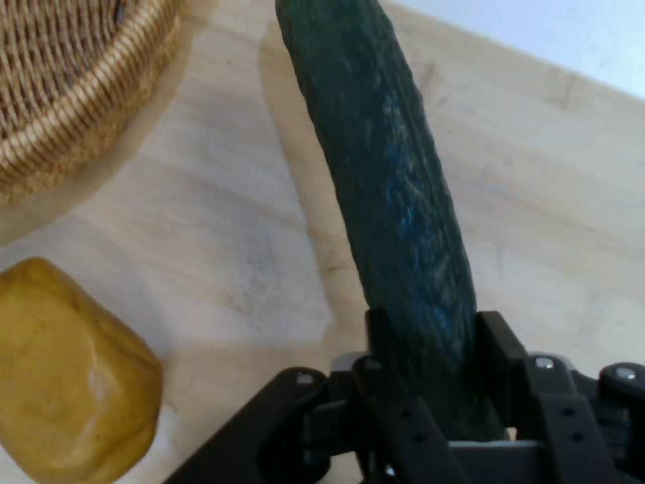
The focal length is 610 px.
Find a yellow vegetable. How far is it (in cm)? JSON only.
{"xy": [82, 378], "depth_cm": 20.8}
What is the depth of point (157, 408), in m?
0.23
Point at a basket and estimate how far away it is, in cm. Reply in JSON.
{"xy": [108, 47], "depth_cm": 20.3}
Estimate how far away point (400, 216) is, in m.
0.17
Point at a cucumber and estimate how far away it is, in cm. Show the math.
Position in the image: (353, 71)
Edges: (347, 230), (451, 201)
Span in pixels = sqrt((451 - 347)**2 + (230 - 201)**2) = 108 px
Actual span ~ 3.1 cm
Depth = focal length * actual span / span in pixels = 610 * 3.1 / 108 = 17.5 cm
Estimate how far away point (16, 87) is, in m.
0.27
